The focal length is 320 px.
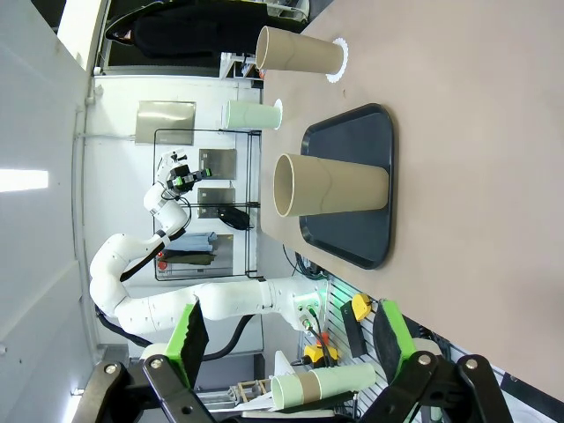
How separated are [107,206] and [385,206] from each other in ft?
13.356

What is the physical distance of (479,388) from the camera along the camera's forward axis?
73 mm

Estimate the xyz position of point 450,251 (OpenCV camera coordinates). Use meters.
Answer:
(0.198, 0.037, 0.346)

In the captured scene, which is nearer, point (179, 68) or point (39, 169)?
point (39, 169)

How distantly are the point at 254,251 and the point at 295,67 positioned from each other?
12.578ft

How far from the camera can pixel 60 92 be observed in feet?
8.833

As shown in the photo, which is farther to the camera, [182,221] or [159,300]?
[182,221]

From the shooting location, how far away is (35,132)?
7.559 feet

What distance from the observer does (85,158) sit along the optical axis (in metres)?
3.581

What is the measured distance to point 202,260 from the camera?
3824mm

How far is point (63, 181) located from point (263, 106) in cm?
332.6

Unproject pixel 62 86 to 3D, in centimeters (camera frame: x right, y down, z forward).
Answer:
(-243.9, -147.1, 270.7)

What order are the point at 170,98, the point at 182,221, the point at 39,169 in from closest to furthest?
the point at 182,221
the point at 39,169
the point at 170,98

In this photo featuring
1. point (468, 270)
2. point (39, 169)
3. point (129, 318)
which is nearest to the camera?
point (468, 270)

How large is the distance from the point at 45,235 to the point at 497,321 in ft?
11.702

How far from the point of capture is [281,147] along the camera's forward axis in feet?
3.003

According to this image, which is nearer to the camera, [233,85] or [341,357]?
[341,357]

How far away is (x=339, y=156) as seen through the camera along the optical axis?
0.595 meters

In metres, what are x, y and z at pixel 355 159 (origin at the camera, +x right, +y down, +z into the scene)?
(0.124, -0.107, 0.542)

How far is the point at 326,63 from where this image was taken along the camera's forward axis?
0.557 m

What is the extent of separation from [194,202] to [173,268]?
900mm

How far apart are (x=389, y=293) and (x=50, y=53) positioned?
351.9 centimetres

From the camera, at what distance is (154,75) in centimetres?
373.6
